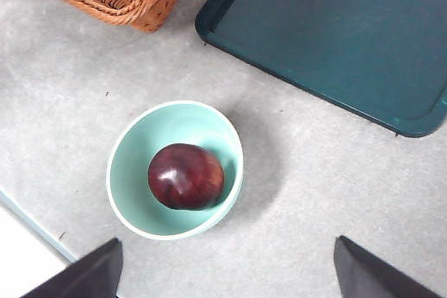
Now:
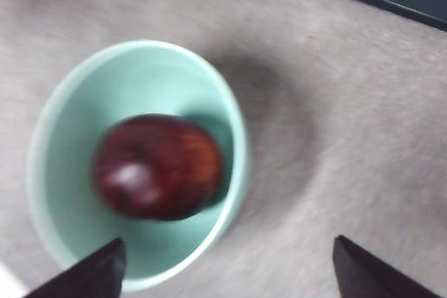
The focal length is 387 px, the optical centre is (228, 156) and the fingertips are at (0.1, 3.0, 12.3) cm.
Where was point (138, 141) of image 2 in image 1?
[180, 156]
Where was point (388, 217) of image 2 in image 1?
[321, 214]
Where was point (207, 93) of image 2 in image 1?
[218, 135]
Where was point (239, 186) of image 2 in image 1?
[237, 190]
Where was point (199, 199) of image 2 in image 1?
[210, 196]
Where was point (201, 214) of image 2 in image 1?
[207, 210]
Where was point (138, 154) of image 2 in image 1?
[180, 163]
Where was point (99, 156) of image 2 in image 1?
[154, 163]
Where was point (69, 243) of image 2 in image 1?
[124, 215]
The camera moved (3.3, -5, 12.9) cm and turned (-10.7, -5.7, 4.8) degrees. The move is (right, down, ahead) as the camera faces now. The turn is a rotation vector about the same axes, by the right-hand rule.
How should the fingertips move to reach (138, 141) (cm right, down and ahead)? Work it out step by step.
Same point in image 1: (180, 156)
Lens distortion: small
With the camera's turn undone = (180, 156) rotated by (10.7, 5.7, -4.8) degrees = (215, 86)
Shift in x = 215 - 138 = 77 px
Pixels from centre = 215 - 228 = -13 px
Depth = (focal length * move right - pixels from centre * move ahead) / shift = (387 * 3.3 - (-13) * 12.9) / 77 = (1277.1 - (-167.7)) / 77 = 1444.8 / 77 = 18.8 cm
Right of the camera = (x - centre x) * depth / focal length = (138 - 228) * 18.8 / 387 = -4.4 cm
Down from the camera = (y - centre y) * depth / focal length = (141 - 156) * 18.8 / 387 = -0.7 cm
From the fingertips = (right, down, depth) - fingertips = (-4.4, -0.7, 18.8) - (0.1, 3.0, 12.3) = (-4.5, -3.7, 6.5) cm
Between the fingers? no
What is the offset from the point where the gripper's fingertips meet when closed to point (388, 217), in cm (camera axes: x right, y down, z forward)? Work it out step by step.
Same point in image 1: (321, 214)
Lens distortion: small
With the camera's turn undone = (321, 214) rotated by (10.7, 5.7, -4.8) degrees = (364, 132)
Shift in y = 132 - 217 = -85 px
Pixels from centre = 132 - 156 = -24 px
Depth = (focal length * move down - pixels from centre * move ahead) / shift = (387 * (-5) - (-24) * 12.9) / (-85) = (-1935 - (-309.6)) / (-85) = -1625.4 / (-85) = 19.1 cm
Right of the camera = (x - centre x) * depth / focal length = (388 - 228) * 19.1 / 387 = 7.9 cm
Down from the camera = (y - centre y) * depth / focal length = (217 - 156) * 19.1 / 387 = 3.0 cm
From the fingertips = (right, down, depth) - fingertips = (7.9, 3.0, 19.1) - (0.1, 3.0, 12.3) = (7.8, 0.0, 6.8) cm
Between the fingers? no
